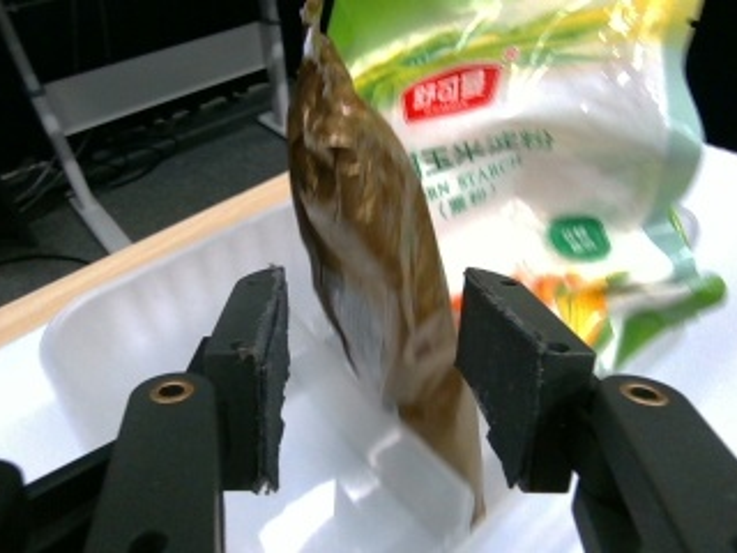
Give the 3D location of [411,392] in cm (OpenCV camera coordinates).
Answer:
(1.1, 3.2, 13.7)

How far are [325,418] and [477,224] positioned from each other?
0.117m

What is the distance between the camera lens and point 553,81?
6.97 inches

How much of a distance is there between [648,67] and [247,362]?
0.165 m

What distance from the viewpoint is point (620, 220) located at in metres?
0.210

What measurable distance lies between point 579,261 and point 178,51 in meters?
1.601

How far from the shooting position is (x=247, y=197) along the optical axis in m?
0.397

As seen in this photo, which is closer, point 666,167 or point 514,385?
point 514,385

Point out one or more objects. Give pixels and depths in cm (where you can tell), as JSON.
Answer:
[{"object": "green-and-white starch packet", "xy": [556, 139], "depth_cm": 18.4}, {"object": "brown packet", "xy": [362, 217], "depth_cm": 9.7}, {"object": "clear plastic tub", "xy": [130, 321]}]

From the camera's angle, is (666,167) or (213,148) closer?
(666,167)

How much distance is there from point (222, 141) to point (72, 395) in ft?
5.846

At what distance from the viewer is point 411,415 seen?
153 millimetres

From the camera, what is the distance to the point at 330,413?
9.69 inches

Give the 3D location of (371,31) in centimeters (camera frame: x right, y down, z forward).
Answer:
(0.1, -10.6, 21.6)

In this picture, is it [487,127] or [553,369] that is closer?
[553,369]

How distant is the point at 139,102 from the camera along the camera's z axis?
58.05 inches

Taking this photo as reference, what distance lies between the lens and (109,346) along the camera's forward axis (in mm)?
191

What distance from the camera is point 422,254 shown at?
0.108 meters
